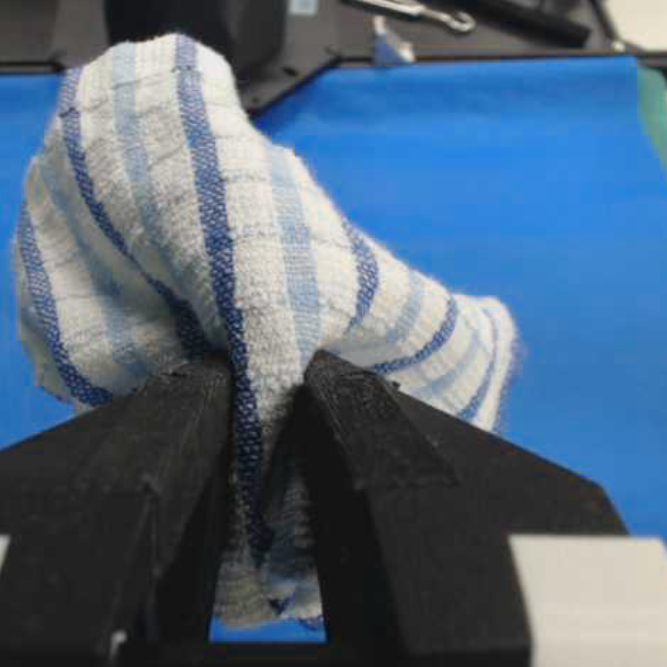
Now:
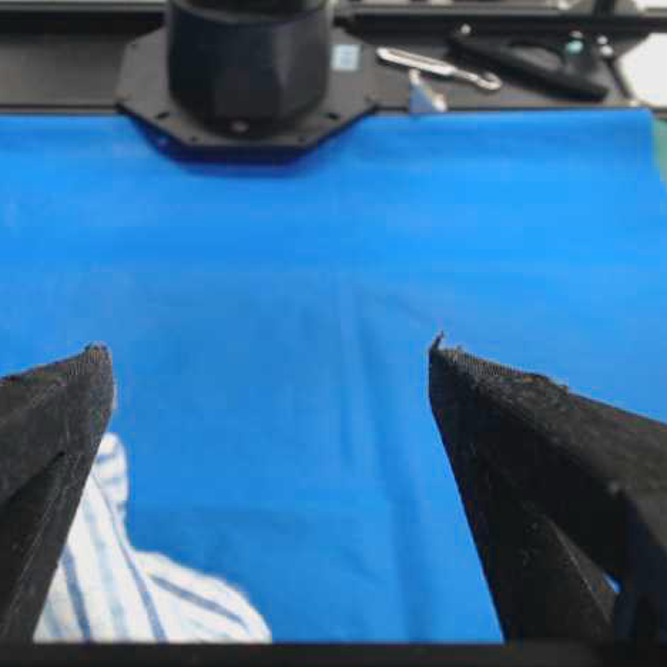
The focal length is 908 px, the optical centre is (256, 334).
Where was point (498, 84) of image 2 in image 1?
[471, 25]
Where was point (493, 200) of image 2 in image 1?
[466, 163]
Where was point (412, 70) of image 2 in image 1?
[377, 16]
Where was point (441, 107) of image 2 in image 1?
[408, 57]
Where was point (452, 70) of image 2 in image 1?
[421, 9]
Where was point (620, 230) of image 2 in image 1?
[603, 196]
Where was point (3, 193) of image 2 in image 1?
out of view
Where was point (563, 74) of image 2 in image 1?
[542, 13]
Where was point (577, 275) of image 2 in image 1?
[557, 250]
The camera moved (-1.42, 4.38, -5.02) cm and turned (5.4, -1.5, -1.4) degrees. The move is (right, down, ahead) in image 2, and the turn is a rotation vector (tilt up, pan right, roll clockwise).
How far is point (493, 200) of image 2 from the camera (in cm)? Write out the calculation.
Match in image 1: (466, 163)
Lens distortion: small
With the camera's turn undone = (466, 163) rotated by (-5.4, 1.5, 1.4) degrees = (491, 255)
Shift in y = 255 - 200 = 55 px
Pixels from centre = 255 - 334 = -79 px
Depth = (focal length * move down - pixels from centre * move ahead) / shift = (908 * 4.38 - (-79) * (-5.02)) / 55 = (3977.04 - 396.58) / 55 = 3580.46 / 55 = 65.1 cm
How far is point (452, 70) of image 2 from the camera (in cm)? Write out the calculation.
Match in image 1: (421, 9)
Lens distortion: small
With the camera's turn undone = (421, 9) rotated by (-5.4, 1.5, 1.4) degrees = (447, 106)
Shift in y = 106 - 70 = 36 px
Pixels from centre = 106 - 334 = -228 px
Depth = (focal length * move down - pixels from centre * move ahead) / shift = (908 * 4.38 - (-228) * (-5.02)) / 36 = (3977.04 - 1144.56) / 36 = 2832.48 / 36 = 78.7 cm
